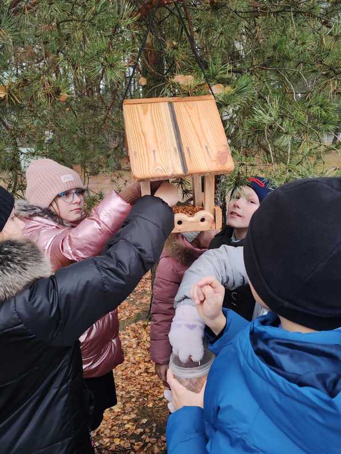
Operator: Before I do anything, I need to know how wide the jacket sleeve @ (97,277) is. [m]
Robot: 0.14
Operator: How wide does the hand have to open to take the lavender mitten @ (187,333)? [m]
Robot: 0.10
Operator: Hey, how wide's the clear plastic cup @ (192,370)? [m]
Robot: 0.10
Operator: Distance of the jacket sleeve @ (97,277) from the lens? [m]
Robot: 1.12
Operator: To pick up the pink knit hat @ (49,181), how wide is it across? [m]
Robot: 0.18
